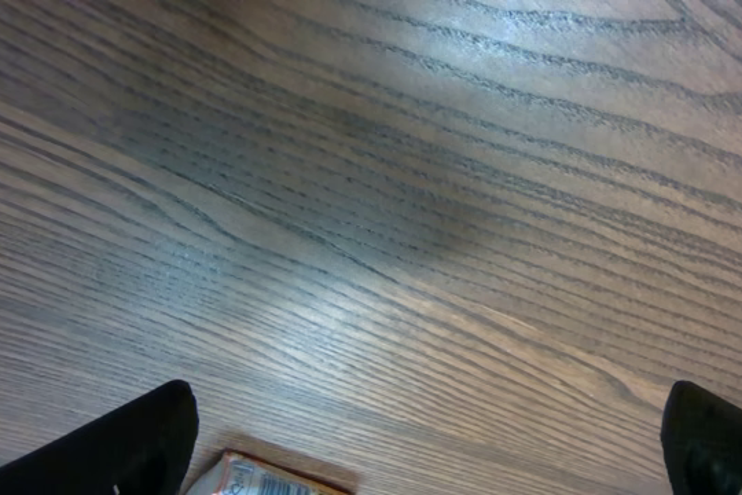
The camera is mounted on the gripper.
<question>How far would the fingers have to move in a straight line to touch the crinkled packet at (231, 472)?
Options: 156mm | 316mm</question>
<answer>156mm</answer>
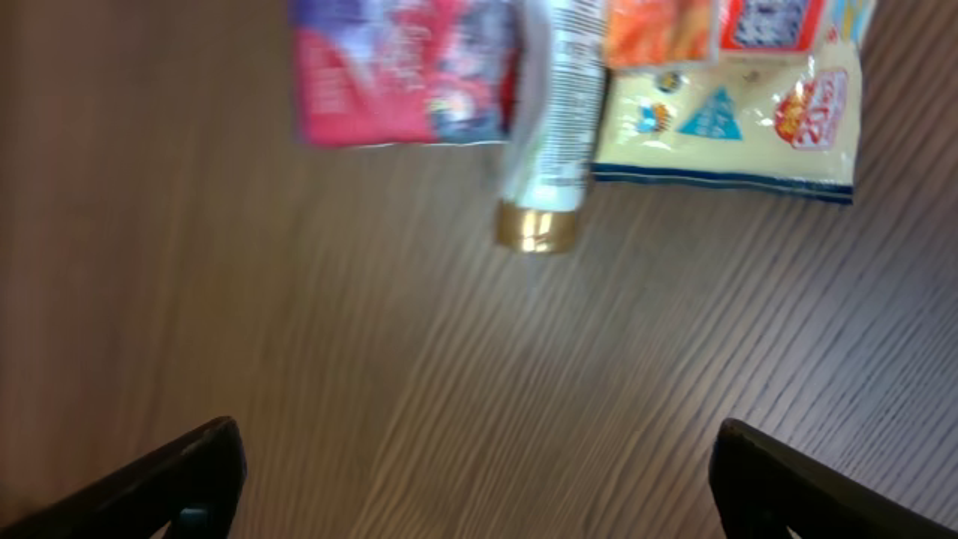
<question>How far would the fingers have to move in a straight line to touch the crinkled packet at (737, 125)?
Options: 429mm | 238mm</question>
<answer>238mm</answer>
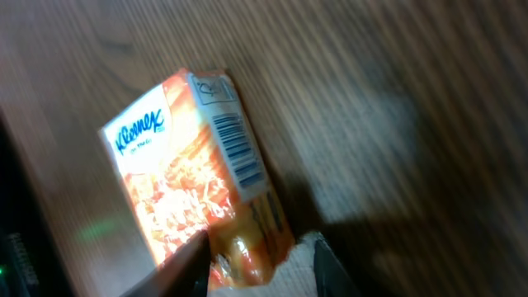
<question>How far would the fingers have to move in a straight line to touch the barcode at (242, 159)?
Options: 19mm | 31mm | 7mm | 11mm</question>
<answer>31mm</answer>
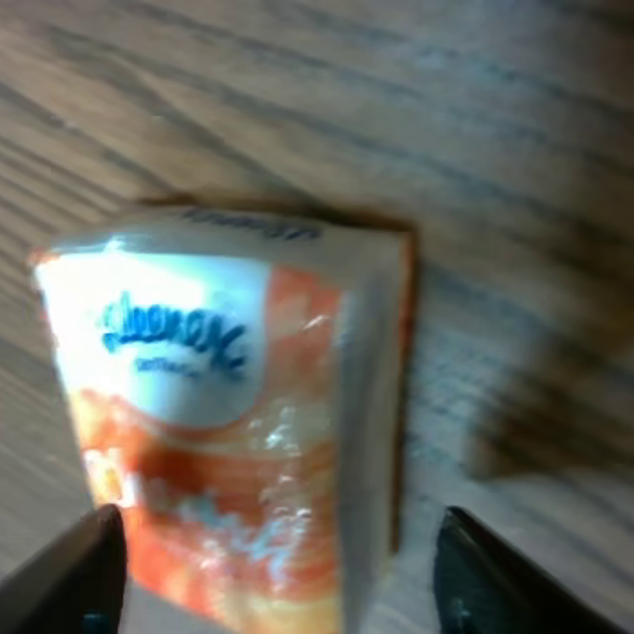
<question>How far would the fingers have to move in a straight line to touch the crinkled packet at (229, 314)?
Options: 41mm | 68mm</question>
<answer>41mm</answer>
